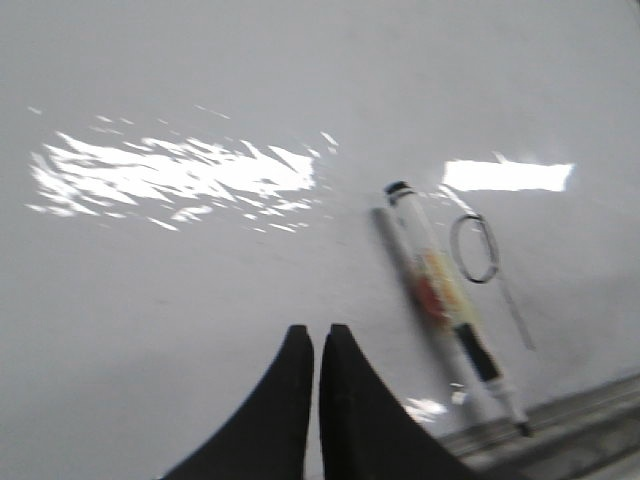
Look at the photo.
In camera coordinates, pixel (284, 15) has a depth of 11.9 inches.
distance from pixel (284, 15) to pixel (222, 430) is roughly 11.0 inches
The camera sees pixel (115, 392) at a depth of 7.6 inches.
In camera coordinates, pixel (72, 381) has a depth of 7.4 inches.
